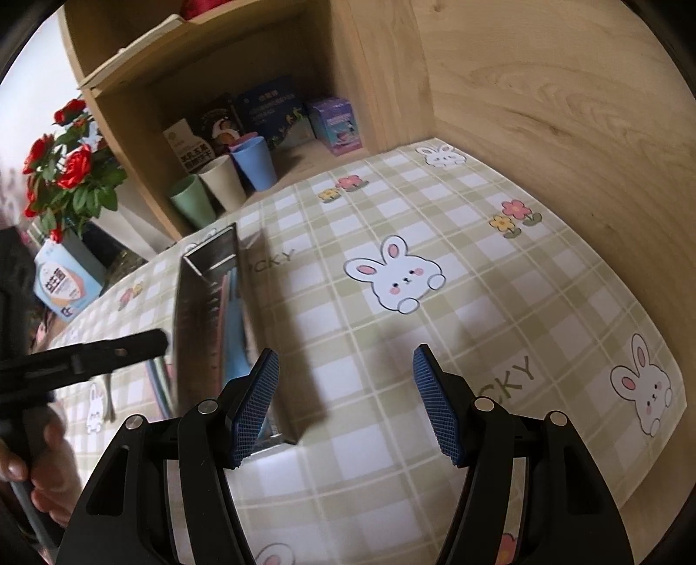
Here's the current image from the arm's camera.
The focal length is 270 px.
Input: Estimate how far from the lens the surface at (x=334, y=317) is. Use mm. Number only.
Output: 248
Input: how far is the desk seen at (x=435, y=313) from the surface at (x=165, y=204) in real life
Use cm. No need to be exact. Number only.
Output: 48
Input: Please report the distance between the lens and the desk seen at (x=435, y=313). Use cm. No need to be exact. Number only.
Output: 22
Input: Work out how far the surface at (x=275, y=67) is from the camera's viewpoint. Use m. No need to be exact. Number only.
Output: 0.52
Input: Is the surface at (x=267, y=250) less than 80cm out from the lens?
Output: Yes.
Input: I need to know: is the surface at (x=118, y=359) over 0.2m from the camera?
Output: No.
